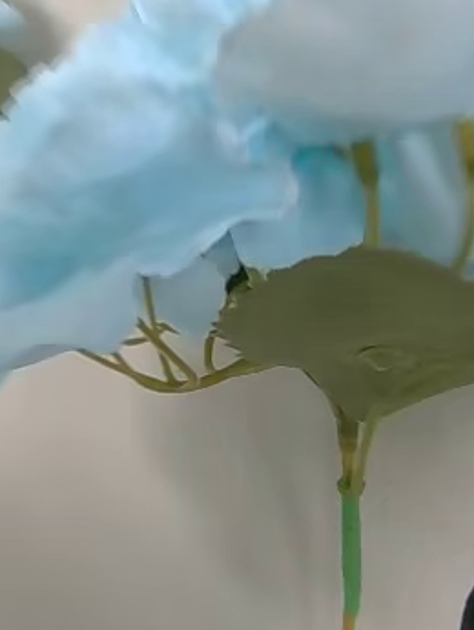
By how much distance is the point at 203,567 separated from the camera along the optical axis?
20.6 cm

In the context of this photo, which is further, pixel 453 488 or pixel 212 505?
pixel 212 505

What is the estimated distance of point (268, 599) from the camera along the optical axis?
19.7 centimetres

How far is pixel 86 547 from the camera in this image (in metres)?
0.23

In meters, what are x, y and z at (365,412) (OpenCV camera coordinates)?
(0.031, 0.023, 0.180)

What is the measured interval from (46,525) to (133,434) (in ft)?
0.15

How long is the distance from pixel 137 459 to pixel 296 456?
2.01 inches

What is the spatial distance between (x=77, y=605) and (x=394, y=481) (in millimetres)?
110

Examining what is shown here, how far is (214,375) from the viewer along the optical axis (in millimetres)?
205

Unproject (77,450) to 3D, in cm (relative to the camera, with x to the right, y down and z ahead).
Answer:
(-5.0, 4.3, 22.7)

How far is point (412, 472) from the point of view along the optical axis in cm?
18.0

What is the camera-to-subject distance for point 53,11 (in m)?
0.23

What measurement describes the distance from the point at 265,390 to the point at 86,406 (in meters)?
0.06

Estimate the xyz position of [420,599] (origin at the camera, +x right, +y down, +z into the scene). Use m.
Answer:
(0.043, 0.067, 0.179)

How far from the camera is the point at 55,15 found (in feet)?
0.77

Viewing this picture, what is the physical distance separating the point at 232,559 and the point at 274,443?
0.115ft

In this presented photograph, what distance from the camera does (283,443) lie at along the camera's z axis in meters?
0.20

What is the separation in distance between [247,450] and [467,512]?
5.7cm

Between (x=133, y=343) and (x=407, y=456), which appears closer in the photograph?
(x=407, y=456)

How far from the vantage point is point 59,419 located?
0.23 m

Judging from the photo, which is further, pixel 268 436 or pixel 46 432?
pixel 46 432
